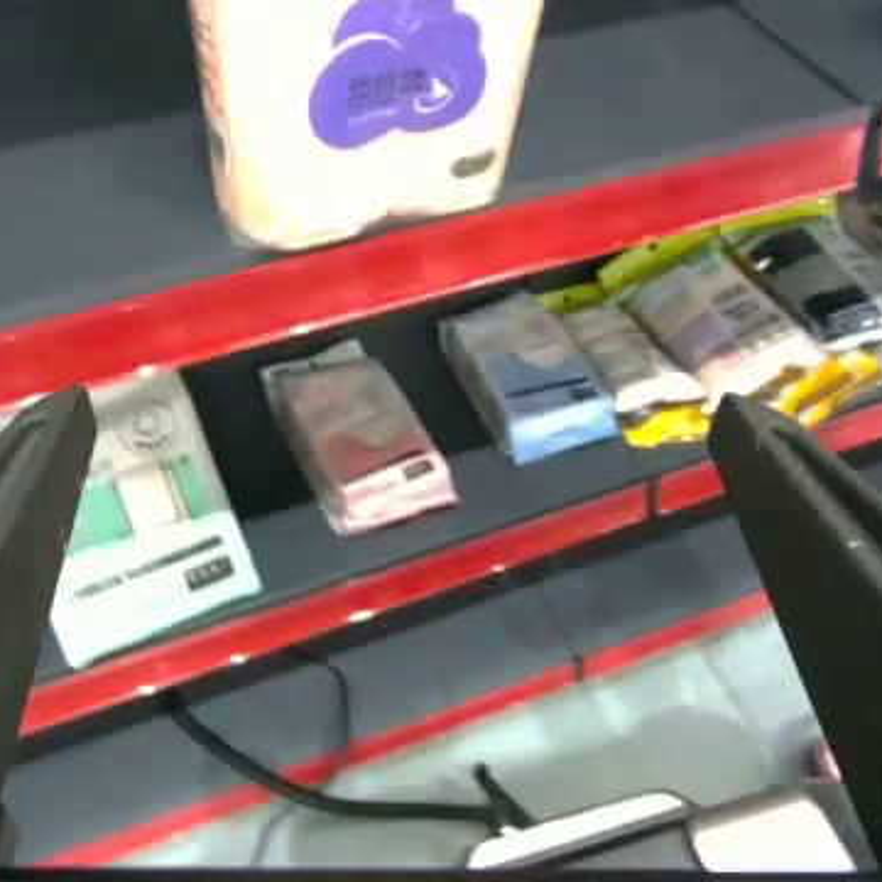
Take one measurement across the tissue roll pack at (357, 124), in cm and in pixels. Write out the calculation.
Physical size ≈ 14.4 cm
Edge pixels: (207, 124), (513, 124)
Size in pixels = 513 - 207 = 306 px
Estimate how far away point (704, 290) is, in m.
0.879
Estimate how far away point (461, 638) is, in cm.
110.7
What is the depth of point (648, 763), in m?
1.123
